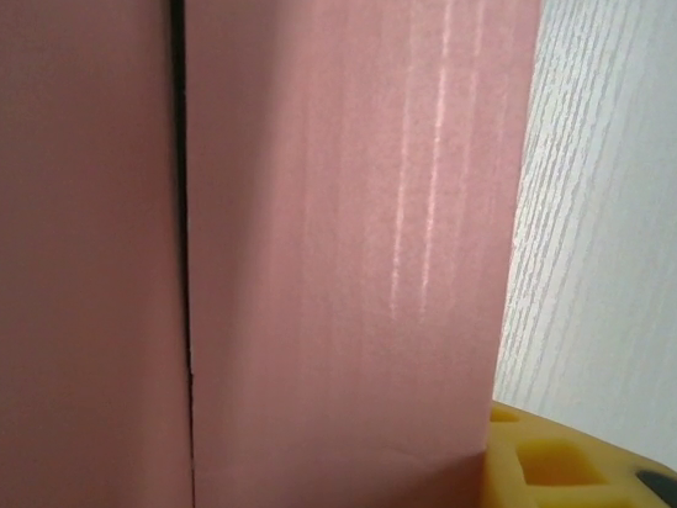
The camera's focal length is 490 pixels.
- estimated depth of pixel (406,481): 62 mm
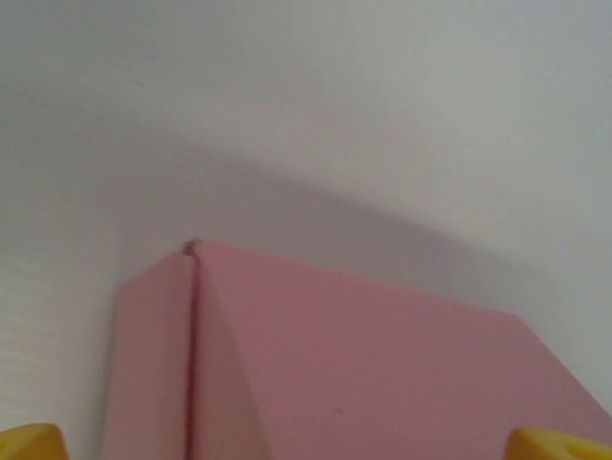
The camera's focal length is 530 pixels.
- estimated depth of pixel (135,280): 145 mm
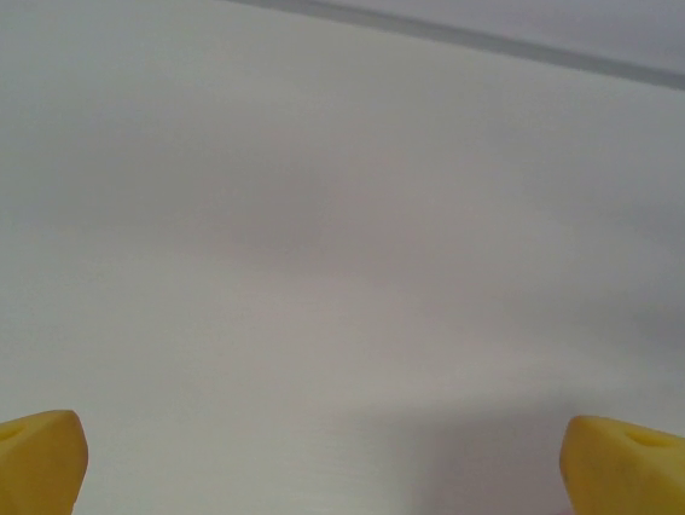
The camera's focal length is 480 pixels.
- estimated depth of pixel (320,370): 303 mm
